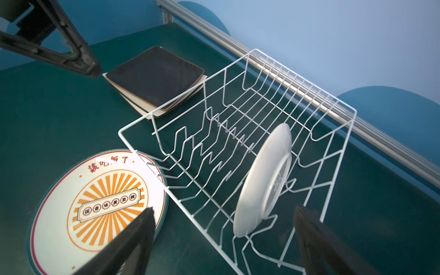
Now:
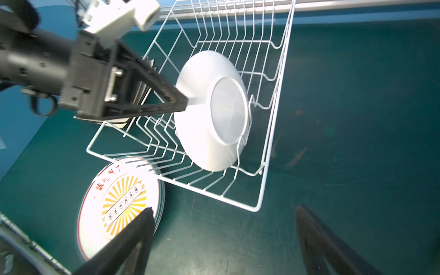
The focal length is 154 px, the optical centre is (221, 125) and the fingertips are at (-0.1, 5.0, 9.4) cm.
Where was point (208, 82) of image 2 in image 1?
[282, 155]
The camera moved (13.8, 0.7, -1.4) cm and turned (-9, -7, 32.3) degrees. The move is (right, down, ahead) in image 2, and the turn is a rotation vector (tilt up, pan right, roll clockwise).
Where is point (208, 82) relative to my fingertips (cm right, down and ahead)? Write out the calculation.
Same point in image 1: (282, 155)
Lens distortion: small
Corrected for the turn = (282, 155) rotated by (9, 7, -32.3) degrees = (304, 88)
Parallax in x = 304 - 208 = 96 px
Pixels from centre = 304 - 221 = 83 px
Depth = (focal length * move right - pixels from centre * move ahead) / parallax = (154 * 13.8 - 83 * (-1.4)) / 96 = (2125.2 - (-116.2)) / 96 = 2241.4 / 96 = 23.3 cm
Right of the camera: about -1.9 cm
Down from the camera: about -6.2 cm
Offset = (right, down, depth) - fingertips = (-1.9, -6.2, 23.3) - (-0.1, 5.0, 9.4) = (-1.8, -11.2, 13.9) cm
If I closed now, would that point be between the fingertips? no
